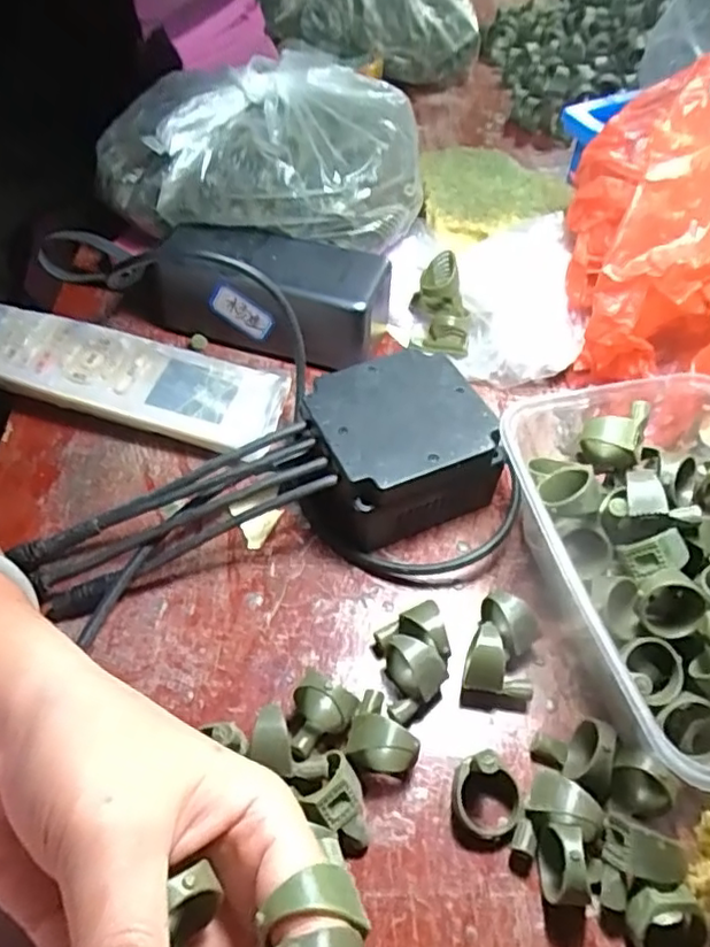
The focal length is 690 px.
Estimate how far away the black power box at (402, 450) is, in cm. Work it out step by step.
Endpoints: (402, 350), (402, 539)
Actual size ≈ 9.2 cm
Apparent size = 539 − 350 = 189 px
Depth = focal length × actual size / apparent size = 690 × 9.2 / 189 = 33.6 cm
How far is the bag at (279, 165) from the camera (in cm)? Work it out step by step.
Endpoints: (98, 142), (420, 167)
Actual size ≈ 19.1 cm
Apparent size = √((420 − 98)² + (167 − 142)²) = 323 px
Depth = focal length × actual size / apparent size = 690 × 19.1 / 323 = 40.8 cm
